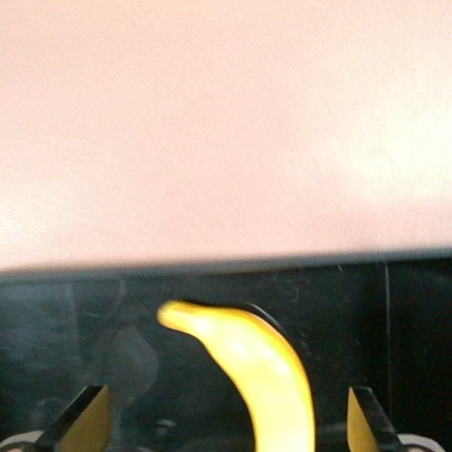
How far is the fingertip position from the yellow banana @ (248, 348)?
a. 0.05 m b. 0.07 m

b.

